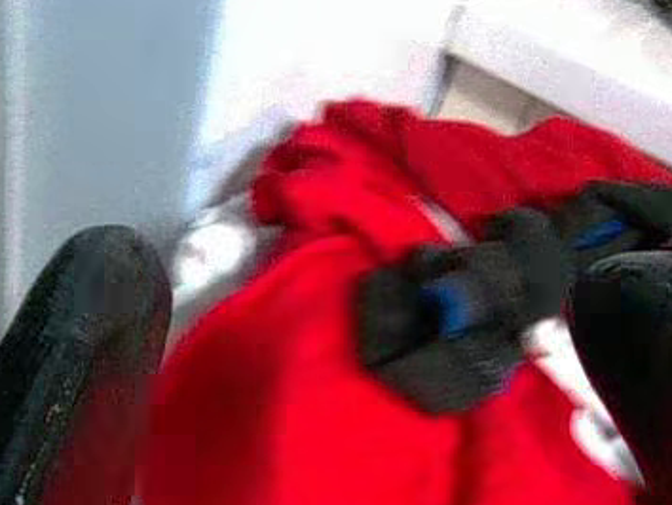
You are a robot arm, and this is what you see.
the point at (6,238) camera distance ... 48 centimetres
far object the point at (397,418) vs the point at (6,344) ... the point at (397,418)
sensor-to-point at (410,462) distance ... 22 centimetres
